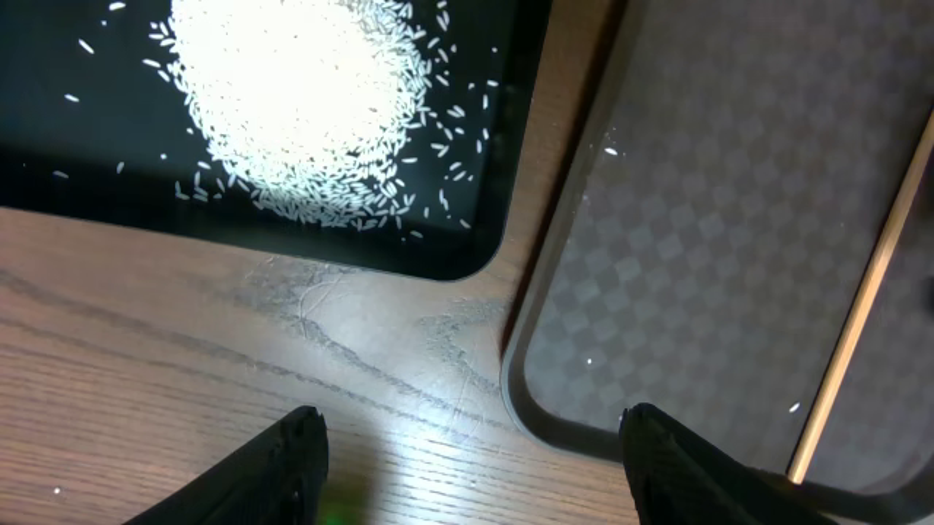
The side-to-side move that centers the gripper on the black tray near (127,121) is 16 centimeters left.
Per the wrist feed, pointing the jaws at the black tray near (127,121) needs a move up.
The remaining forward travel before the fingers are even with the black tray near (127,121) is 16 centimeters.
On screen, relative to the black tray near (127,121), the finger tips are lower.
